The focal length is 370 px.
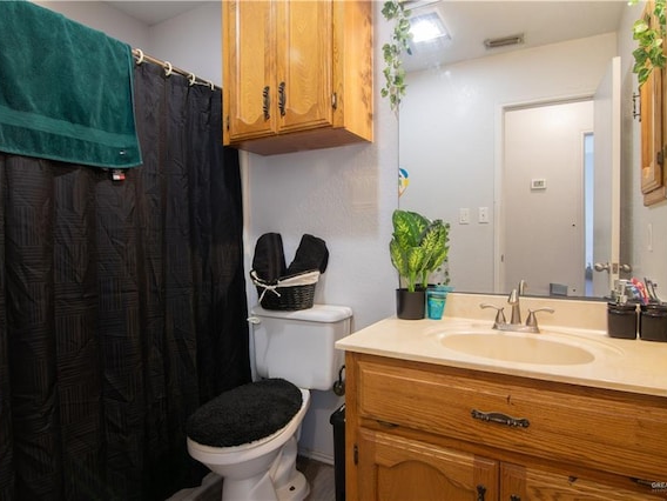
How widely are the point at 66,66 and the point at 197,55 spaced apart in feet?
3.62

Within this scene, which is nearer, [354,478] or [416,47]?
[354,478]

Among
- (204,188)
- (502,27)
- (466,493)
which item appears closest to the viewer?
(466,493)

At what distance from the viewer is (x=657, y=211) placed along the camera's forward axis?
1.13 m

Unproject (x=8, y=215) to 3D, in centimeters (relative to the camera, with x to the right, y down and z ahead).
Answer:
(-97, -10, 113)

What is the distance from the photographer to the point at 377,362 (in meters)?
1.07

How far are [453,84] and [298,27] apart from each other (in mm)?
653

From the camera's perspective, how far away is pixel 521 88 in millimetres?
1387

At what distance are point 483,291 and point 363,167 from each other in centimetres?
73

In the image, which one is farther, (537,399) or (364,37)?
(364,37)

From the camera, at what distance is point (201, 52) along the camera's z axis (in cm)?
219

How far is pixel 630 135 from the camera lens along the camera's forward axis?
3.96 feet

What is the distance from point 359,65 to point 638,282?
1265 millimetres

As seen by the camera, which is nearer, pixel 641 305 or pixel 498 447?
pixel 498 447

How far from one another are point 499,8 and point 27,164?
1.74m

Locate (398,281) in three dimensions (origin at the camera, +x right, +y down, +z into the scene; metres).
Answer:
(0.28, 0.13, 1.60)

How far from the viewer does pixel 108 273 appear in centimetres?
137

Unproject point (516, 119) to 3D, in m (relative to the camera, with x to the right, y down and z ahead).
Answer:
(0.70, -0.50, 1.40)

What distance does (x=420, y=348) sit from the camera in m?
1.05

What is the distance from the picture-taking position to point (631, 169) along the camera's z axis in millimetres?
1214

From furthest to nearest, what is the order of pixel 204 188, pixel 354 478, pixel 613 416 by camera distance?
pixel 204 188 → pixel 354 478 → pixel 613 416

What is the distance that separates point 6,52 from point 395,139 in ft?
4.33

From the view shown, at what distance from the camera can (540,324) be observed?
51.7 inches
